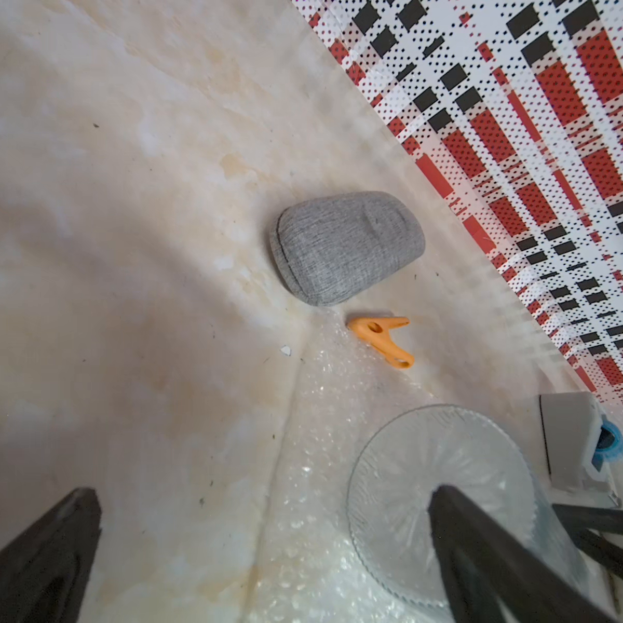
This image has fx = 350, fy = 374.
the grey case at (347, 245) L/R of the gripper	Right.
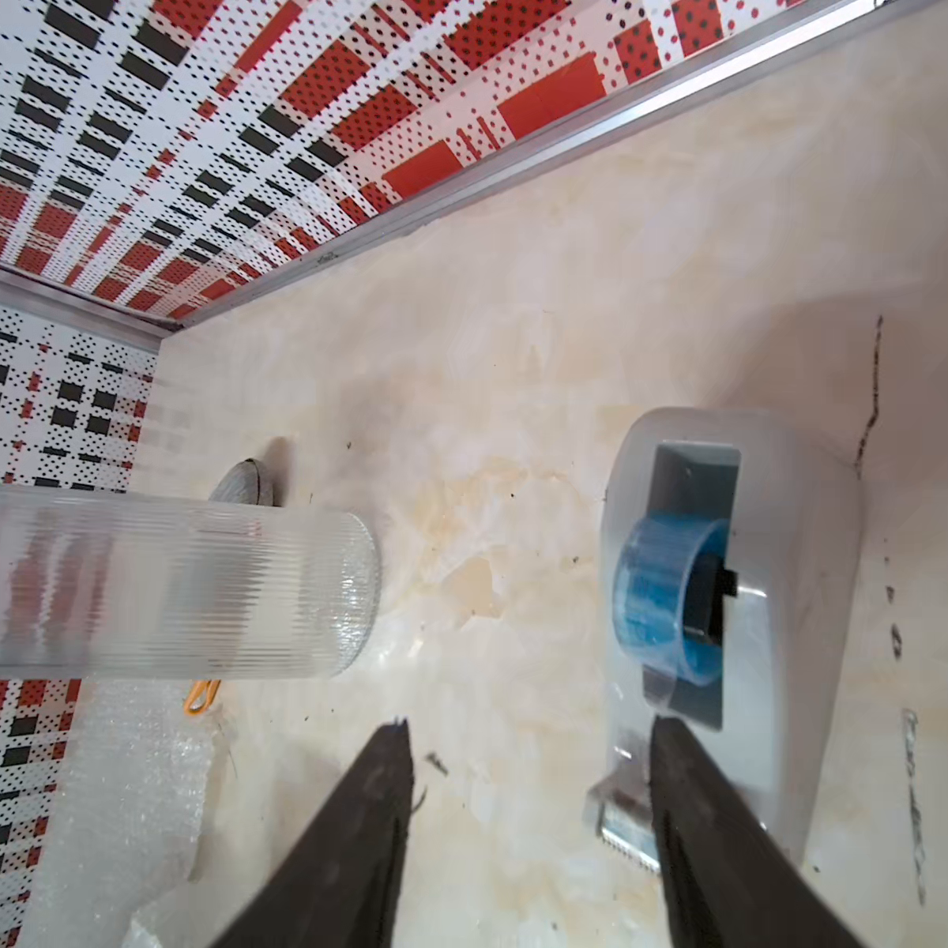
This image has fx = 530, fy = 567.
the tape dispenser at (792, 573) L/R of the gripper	Right.
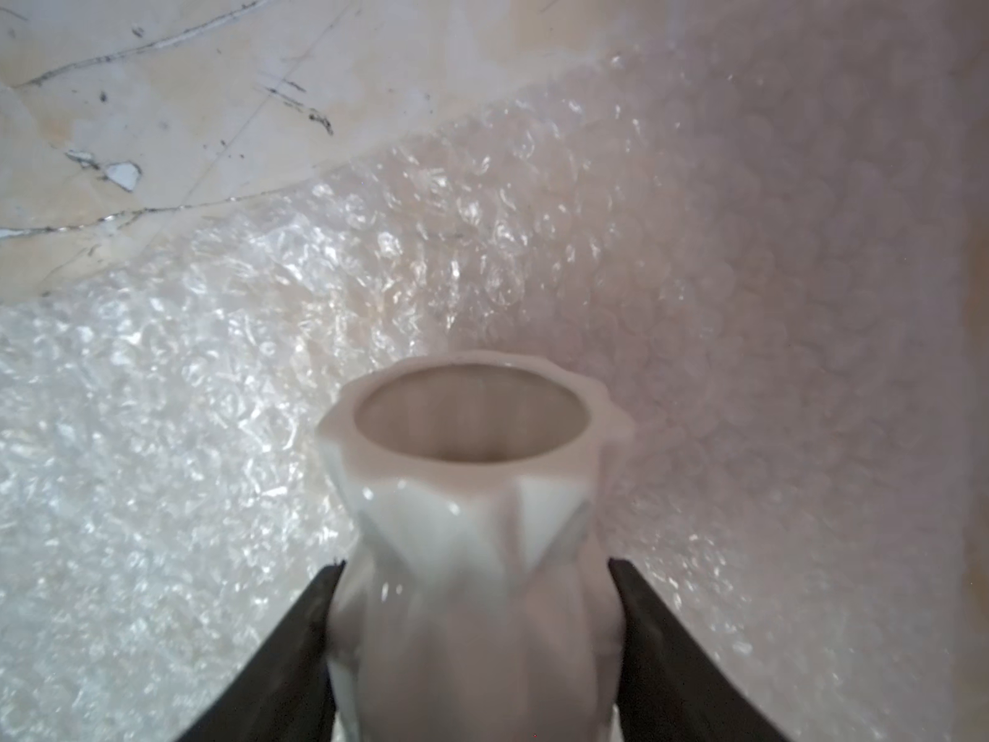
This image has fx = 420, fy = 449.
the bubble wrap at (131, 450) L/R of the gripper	Left.
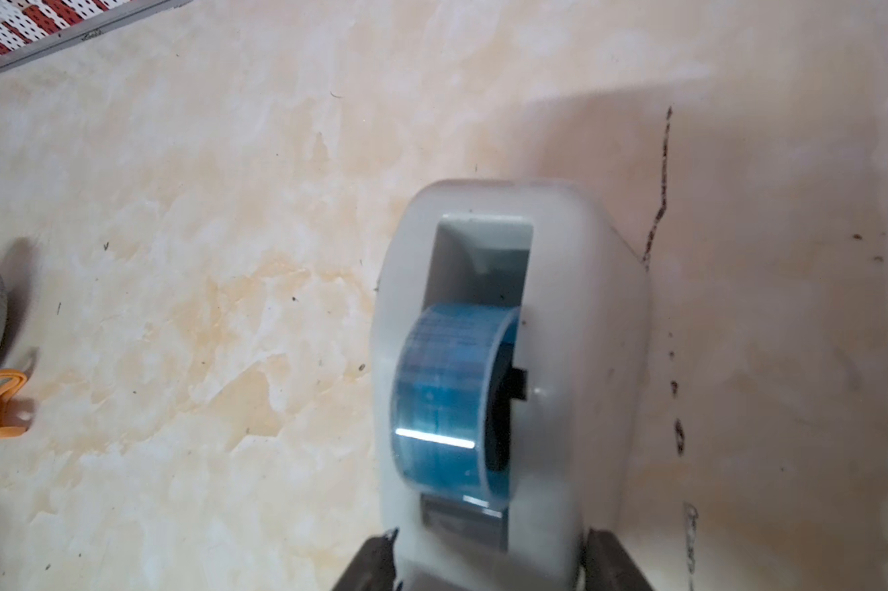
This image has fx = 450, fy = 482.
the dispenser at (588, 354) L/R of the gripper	Right.
